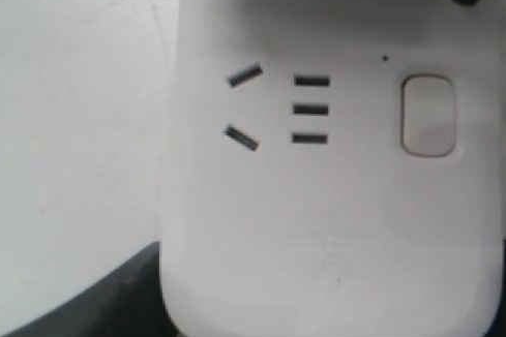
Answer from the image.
In the end effector's frame, the switch seen at column 427, row 94's up/down displacement from the approach line is 4.7 centimeters up.
The lateral offset of the switch seen at column 427, row 94 from the gripper fingertips is 2.0 centimeters right.
Reaching the power strip seen at column 331, row 201 means the fingers travel 0.1 centimeters left, 2.8 centimeters up and 0.6 centimeters back.
